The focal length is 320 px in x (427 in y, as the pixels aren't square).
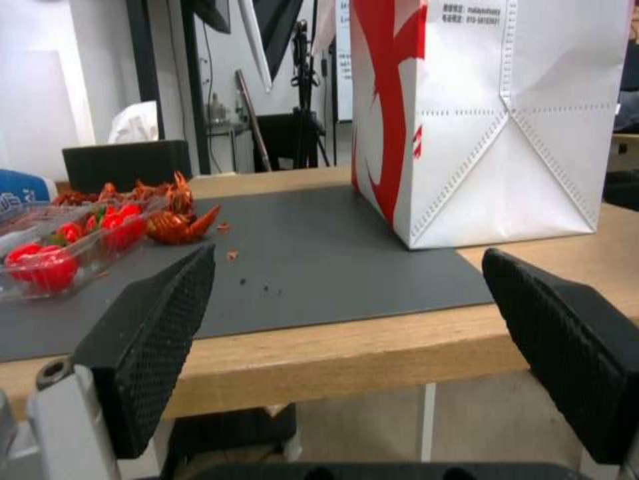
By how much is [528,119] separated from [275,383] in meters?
0.28

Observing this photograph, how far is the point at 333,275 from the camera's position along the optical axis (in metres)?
0.28

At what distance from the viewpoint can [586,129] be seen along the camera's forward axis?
295 millimetres

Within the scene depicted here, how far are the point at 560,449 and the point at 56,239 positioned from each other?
141.8 cm

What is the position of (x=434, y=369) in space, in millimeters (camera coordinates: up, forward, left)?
(-59, 195, -69)

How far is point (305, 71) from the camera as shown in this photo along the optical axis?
2.05 meters

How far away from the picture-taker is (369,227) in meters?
0.38

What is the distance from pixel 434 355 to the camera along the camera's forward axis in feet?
0.63

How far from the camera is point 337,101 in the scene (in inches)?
99.66

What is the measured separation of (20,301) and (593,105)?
52.8 cm

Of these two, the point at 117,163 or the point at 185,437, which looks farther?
the point at 185,437

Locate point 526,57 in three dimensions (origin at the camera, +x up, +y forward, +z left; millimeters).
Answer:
(120, 282, -181)

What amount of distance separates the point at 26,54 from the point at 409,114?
83.9 cm

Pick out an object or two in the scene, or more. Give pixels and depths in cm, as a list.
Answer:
- bag (493, 114): 29.0 cm

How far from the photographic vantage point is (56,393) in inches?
2.41

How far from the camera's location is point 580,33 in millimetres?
276

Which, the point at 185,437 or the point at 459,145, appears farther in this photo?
the point at 185,437

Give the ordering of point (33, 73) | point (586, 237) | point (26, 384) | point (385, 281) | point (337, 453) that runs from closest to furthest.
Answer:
point (26, 384)
point (385, 281)
point (586, 237)
point (33, 73)
point (337, 453)
